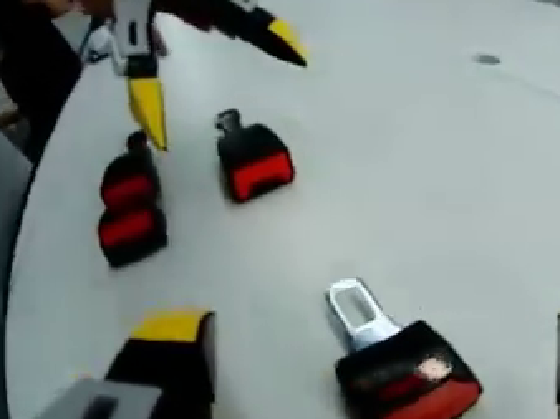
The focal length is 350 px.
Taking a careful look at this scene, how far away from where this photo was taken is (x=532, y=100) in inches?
11.36

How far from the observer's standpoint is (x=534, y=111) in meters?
0.272

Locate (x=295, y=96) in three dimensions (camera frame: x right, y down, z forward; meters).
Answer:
(0.015, -0.126, 0.382)

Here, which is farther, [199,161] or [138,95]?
[199,161]

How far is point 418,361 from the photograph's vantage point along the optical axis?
12.3 centimetres

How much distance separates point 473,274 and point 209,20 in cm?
27.7

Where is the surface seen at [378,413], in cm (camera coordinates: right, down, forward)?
(3.2, 7.8, 11.3)

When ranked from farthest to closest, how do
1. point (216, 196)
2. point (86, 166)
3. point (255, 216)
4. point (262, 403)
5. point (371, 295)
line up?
point (86, 166) > point (216, 196) > point (255, 216) > point (371, 295) > point (262, 403)

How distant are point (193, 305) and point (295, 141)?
17.4cm

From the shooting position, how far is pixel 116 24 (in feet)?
0.696

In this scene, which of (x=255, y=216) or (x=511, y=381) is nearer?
(x=511, y=381)

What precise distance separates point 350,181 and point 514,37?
1.534 ft

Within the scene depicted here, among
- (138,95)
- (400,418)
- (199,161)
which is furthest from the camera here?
(199,161)

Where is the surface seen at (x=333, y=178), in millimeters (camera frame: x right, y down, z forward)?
(41, -24, 262)

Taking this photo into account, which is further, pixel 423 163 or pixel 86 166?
pixel 86 166

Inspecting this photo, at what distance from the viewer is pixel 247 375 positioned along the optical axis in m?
0.165

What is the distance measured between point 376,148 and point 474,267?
0.137 meters

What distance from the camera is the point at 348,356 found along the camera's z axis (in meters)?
0.137

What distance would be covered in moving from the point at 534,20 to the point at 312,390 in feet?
2.608

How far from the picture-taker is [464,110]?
297 mm

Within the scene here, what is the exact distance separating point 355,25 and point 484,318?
587 millimetres

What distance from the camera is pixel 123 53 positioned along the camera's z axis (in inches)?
8.39

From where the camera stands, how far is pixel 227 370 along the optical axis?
0.555ft
